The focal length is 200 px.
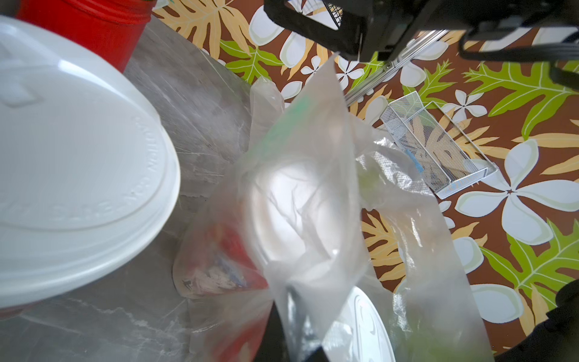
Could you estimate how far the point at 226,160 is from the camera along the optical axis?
389mm

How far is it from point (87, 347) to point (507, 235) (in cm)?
77.0

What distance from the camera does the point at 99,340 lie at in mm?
171

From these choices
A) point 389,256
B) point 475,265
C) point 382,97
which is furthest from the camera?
point 382,97

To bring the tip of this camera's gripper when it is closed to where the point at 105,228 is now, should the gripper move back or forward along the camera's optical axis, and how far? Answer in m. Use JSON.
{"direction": "back", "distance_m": 0.031}

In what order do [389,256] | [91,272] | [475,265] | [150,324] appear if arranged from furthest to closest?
1. [389,256]
2. [475,265]
3. [150,324]
4. [91,272]

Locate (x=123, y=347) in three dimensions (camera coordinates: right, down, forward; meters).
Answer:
(-0.145, 0.139, 0.179)

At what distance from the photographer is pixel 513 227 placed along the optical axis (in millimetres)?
489

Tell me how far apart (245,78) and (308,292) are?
0.64m

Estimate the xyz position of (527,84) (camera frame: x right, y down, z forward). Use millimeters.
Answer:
(613, -226, 519)

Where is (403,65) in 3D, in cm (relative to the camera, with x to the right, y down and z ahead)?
(41.3, -38.4, 73.0)

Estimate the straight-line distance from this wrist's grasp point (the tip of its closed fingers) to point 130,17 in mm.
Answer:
230

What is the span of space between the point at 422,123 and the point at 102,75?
2.543 ft

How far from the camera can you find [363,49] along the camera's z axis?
0.12m

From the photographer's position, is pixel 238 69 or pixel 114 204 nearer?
pixel 114 204

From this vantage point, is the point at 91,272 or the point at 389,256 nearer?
the point at 91,272

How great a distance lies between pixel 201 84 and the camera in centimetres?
43.3

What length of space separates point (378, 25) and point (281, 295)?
0.412ft

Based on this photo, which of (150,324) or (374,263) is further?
(374,263)

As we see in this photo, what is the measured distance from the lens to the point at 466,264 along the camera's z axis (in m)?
0.53

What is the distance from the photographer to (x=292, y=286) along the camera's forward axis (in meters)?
0.09

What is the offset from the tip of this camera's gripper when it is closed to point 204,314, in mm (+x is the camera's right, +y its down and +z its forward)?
(-99, 100, 145)

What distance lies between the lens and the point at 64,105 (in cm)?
6.8

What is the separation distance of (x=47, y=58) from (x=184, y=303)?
0.23m

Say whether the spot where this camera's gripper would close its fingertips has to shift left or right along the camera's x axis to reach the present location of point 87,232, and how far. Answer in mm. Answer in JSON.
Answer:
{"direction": "left", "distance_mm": 60}

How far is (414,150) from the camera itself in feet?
2.04

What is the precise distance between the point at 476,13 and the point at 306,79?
652 millimetres
